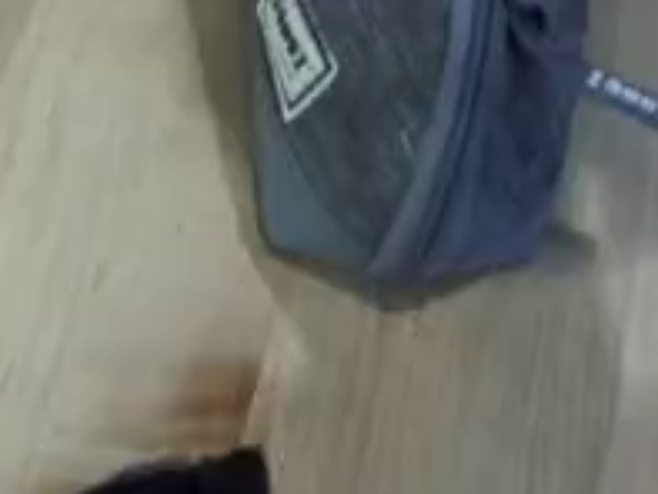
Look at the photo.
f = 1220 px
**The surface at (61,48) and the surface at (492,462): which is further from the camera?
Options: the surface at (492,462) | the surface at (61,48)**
the surface at (61,48)

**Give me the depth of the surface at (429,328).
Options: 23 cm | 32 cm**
32 cm

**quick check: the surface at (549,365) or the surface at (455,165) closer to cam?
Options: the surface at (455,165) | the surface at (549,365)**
the surface at (455,165)

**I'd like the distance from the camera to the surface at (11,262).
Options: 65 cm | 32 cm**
32 cm

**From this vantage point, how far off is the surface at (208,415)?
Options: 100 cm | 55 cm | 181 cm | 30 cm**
30 cm

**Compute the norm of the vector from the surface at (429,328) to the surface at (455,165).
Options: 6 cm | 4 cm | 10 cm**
6 cm

